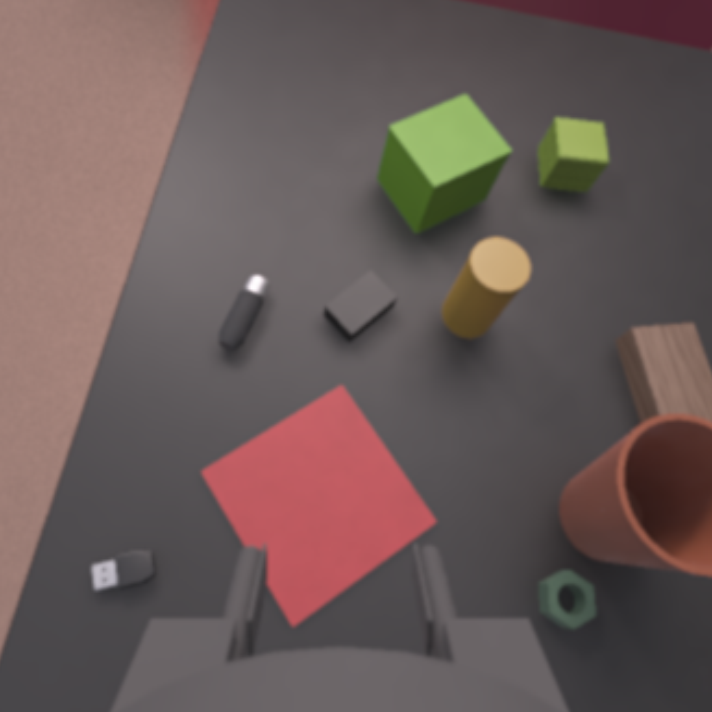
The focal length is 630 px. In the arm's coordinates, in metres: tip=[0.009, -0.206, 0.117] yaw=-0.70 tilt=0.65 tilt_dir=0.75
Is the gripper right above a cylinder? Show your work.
Cylinder: at (486, 286)
Where the gripper would land, going straight down: (302, 584)
Gap right in the image ~ 0.095 m
Gap up in the image ~ 0.153 m
Image right, in the arm's axes = (cos(yaw), sin(yaw)) = (cos(-0.70), sin(-0.70)) = (0.765, -0.644)
Image up, in the arm's axes = (-sin(yaw), cos(yaw)) = (0.644, 0.765)
Move = gap right * image right + gap up * image up = 0.095 * (0.765, -0.644) + 0.153 * (0.644, 0.765) = (0.171, 0.056) m
New position = tip + move = (0.009, -0.206) + (0.171, 0.056) = (0.180, -0.150) m
Distance to move = sqrt(0.171**2 + 0.056**2) = 0.180 m
Lined up (within 0.02 m)? 0.180 >= 0.02, so no
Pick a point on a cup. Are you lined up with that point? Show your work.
Cup: at (671, 499)
Where the gripper would land, going straight down: (302, 584)
Gap right in the image ~ 0.203 m
Gap up in the image ~ 0.044 m
Image right, in the arm's axes = (cos(yaw), sin(yaw)) = (cos(-0.70), sin(-0.70)) = (0.765, -0.644)
Image up, in the arm's axes = (-sin(yaw), cos(yaw)) = (0.644, 0.765)
Move = gap right * image right + gap up * image up = 0.203 * (0.765, -0.644) + 0.044 * (0.644, 0.765) = (0.184, -0.097) m
New position = tip + move = (0.009, -0.206) + (0.184, -0.097) = (0.193, -0.303) m
Distance to move = sqrt(0.184**2 + (-0.097)**2) = 0.208 m
Lined up (within 0.02 m)? 0.208 >= 0.02, so no
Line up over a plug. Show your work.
Plug: at (242, 314)
Where the gripper would land, going straight down: (302, 584)
Gap right in the image ~ -0.041 m
Gap up in the image ~ 0.153 m
Image right, in the arm's axes = (cos(yaw), sin(yaw)) = (cos(-0.70), sin(-0.70)) = (0.765, -0.644)
Image up, in the arm's axes = (-sin(yaw), cos(yaw)) = (0.644, 0.765)
Move = gap right * image right + gap up * image up = -0.041 * (0.765, -0.644) + 0.153 * (0.644, 0.765) = (0.067, 0.143) m
New position = tip + move = (0.009, -0.206) + (0.067, 0.143) = (0.076, -0.063) m
Distance to move = sqrt(0.067**2 + 0.143**2) = 0.158 m
Lined up before moving (within 0.02 m)? 0.158 >= 0.02, so no
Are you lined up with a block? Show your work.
Block: at (360, 305)
Where the gripper would land, going straight down: (302, 584)
Gap right in the image ~ 0.031 m
Gap up in the image ~ 0.163 m
Image right, in the arm's axes = (cos(yaw), sin(yaw)) = (cos(-0.70), sin(-0.70)) = (0.765, -0.644)
Image up, in the arm's axes = (-sin(yaw), cos(yaw)) = (0.644, 0.765)
Move = gap right * image right + gap up * image up = 0.031 * (0.765, -0.644) + 0.163 * (0.644, 0.765) = (0.129, 0.105) m
New position = tip + move = (0.009, -0.206) + (0.129, 0.105) = (0.138, -0.101) m
Distance to move = sqrt(0.129**2 + 0.105**2) = 0.166 m
Lined up (within 0.02 m)? 0.166 >= 0.02, so no
